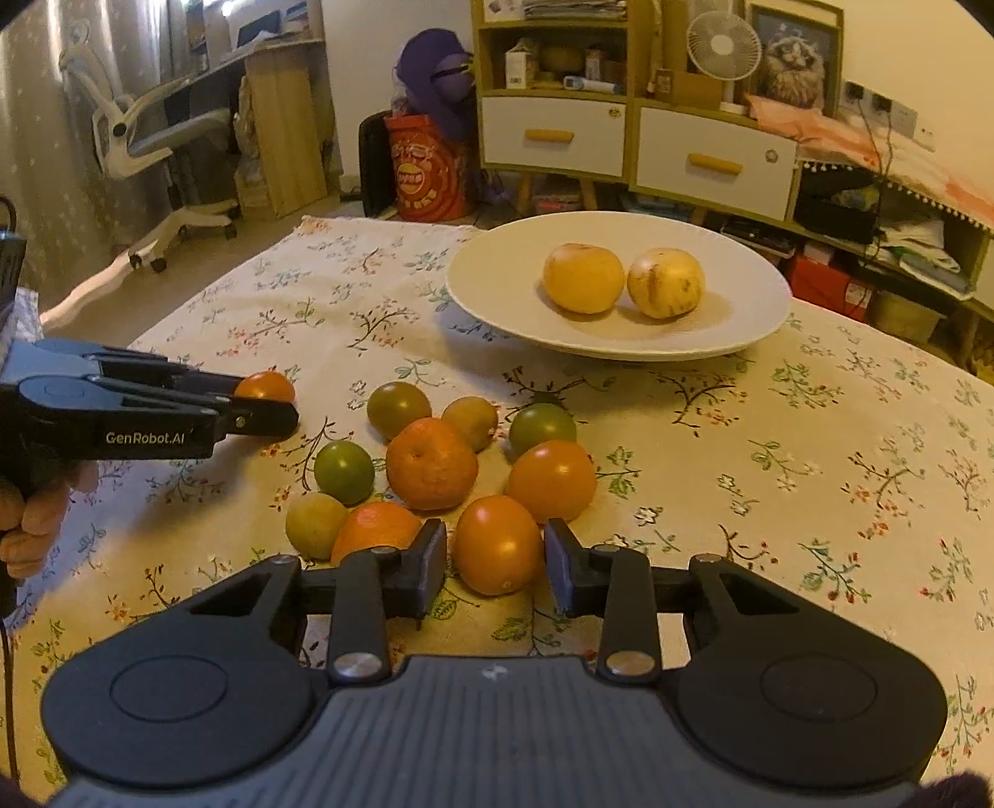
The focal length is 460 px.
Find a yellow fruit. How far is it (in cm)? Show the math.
Position in the image: (581, 279)
Endpoints: (543, 272), (624, 286)
Span in the image = sqrt((624 - 543)^2 + (286 - 272)^2) = 82 px
Physical span: about 5.0 cm
Depth = focal length * physical span / span in the image = 460 * 5.0 / 82 = 28.0 cm
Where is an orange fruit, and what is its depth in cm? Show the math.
Position in the image: (553, 478)
Endpoints: (526, 453), (585, 508)
Span in the image = sqrt((585 - 526)^2 + (508 - 453)^2) = 81 px
Physical span: about 3.1 cm
Depth = focal length * physical span / span in the image = 460 * 3.1 / 81 = 17.6 cm
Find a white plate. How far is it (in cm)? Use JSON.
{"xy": [495, 276], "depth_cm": 28.7}
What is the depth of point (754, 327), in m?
0.205
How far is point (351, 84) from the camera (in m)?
1.305
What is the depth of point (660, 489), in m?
0.187
